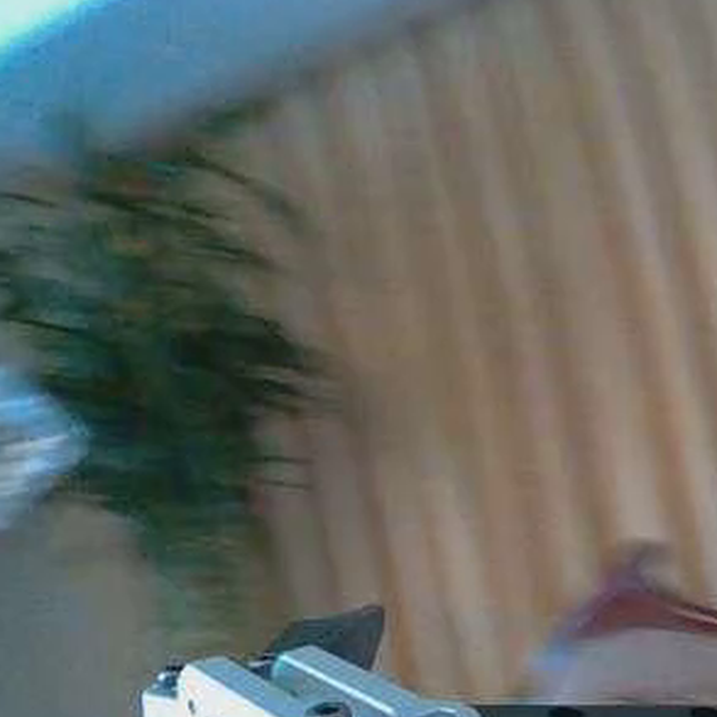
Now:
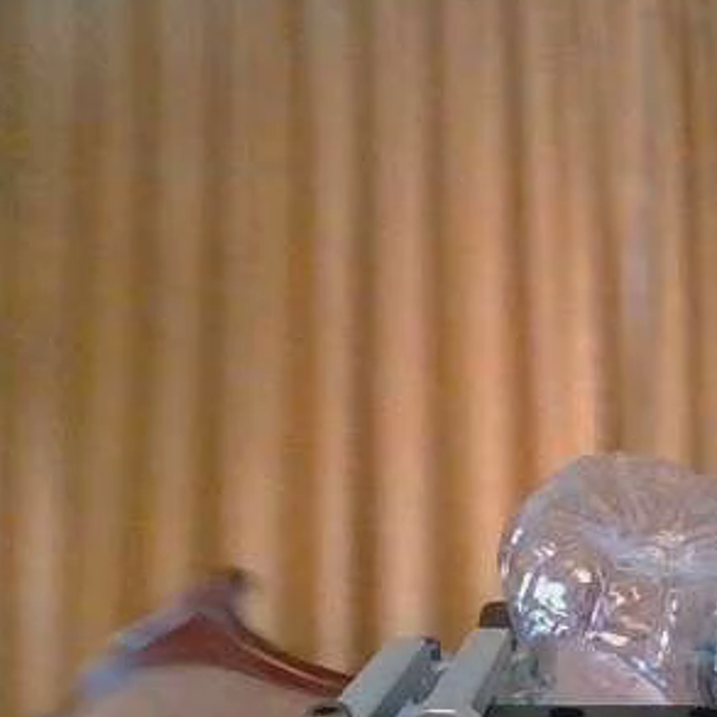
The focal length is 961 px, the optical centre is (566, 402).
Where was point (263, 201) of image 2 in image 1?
[576, 217]
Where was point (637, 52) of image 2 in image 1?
out of view
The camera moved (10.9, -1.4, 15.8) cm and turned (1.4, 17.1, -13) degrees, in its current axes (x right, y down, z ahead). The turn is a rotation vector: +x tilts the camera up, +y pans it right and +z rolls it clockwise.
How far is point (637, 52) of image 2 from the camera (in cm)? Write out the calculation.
In image 1: out of view, so can't triangulate
Depth: about 214.9 cm
